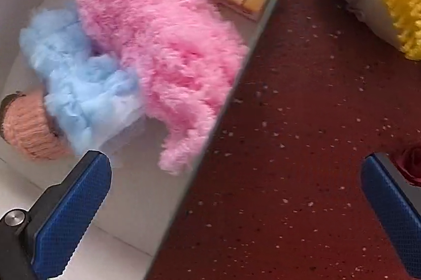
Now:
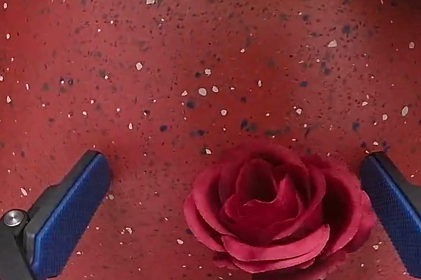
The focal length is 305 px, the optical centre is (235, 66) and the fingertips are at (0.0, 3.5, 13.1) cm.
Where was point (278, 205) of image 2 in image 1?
out of view
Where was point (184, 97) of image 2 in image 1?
[378, 131]
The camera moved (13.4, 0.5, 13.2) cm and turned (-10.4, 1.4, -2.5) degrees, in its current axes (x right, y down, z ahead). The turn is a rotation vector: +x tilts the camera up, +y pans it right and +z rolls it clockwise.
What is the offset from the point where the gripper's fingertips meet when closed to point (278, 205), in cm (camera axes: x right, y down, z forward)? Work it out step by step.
Same point in image 1: out of view, so can't triangulate
Depth by eye ≈ 8.6 cm
Right of the camera ≈ 1.3 cm
Down from the camera ≈ 4.3 cm
From the fingertips = (right, down, depth) - fingertips = (1.3, 4.3, 8.6) - (0.0, 3.5, 13.1) = (1.3, 0.8, -4.5) cm
If I closed now, would that point be between the fingertips? maybe
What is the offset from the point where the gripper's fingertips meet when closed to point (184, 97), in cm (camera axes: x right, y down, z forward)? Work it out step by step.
Same point in image 1: (378, 131)
Lens distortion: too large to triangulate
Depth by eye ≈ 11.4 cm
Right of the camera = (x - centre x) · depth / focal length = (184 - 235) · 11.4 / 305 = -1.9 cm
Down from the camera = (y - centre y) · depth / focal length = (97 - 66) · 11.4 / 305 = 1.2 cm
From the fingertips = (right, down, depth) - fingertips = (-1.9, 1.2, 11.4) - (0.0, 3.5, 13.1) = (-1.9, -2.3, -1.7) cm
If I closed now, would that point be between the fingertips? no
